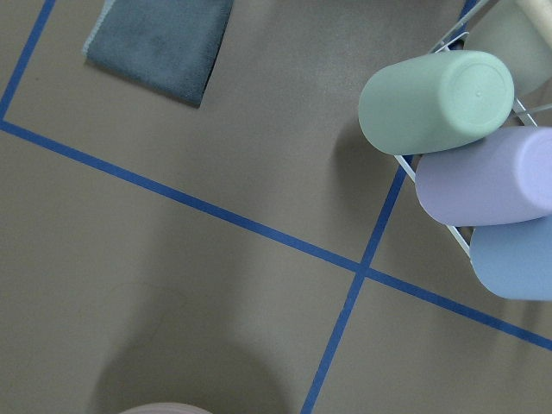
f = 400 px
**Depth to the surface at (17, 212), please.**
About 39.8 cm

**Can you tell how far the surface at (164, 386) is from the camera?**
About 39.4 cm

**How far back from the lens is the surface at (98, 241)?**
About 39.8 cm

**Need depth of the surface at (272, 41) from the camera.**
About 40.4 cm

